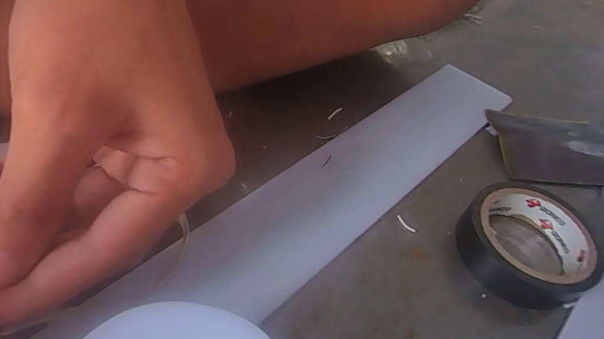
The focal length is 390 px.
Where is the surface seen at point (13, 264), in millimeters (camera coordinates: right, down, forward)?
(-86, 28, 114)

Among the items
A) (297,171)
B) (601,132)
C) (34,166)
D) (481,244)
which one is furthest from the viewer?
(601,132)

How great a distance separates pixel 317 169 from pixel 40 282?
12.6 centimetres

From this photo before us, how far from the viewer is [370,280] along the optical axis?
166mm

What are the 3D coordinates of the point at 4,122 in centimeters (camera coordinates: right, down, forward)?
(-14.5, -2.3, 18.7)

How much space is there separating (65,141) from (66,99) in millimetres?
11

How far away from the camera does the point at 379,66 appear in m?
0.274

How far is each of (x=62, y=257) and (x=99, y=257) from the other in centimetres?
1.2

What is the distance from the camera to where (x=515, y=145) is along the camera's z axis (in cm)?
22.5

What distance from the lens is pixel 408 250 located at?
0.178m

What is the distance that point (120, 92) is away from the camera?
4.31 inches

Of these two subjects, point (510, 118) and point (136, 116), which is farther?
point (510, 118)

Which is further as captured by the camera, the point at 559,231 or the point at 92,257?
the point at 559,231

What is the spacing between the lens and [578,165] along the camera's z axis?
0.715 feet

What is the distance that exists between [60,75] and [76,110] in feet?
0.033

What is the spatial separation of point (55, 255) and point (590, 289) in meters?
0.196

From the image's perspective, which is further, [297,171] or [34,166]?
[297,171]

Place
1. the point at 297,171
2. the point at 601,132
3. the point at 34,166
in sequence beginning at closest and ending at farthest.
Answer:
the point at 34,166 < the point at 297,171 < the point at 601,132

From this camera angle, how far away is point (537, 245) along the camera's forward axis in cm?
19.4

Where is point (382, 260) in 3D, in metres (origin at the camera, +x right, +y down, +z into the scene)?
(0.035, 0.040, 0.172)

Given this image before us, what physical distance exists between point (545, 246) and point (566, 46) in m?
0.197

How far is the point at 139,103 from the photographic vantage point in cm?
11.3

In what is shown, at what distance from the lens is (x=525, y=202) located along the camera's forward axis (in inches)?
7.35
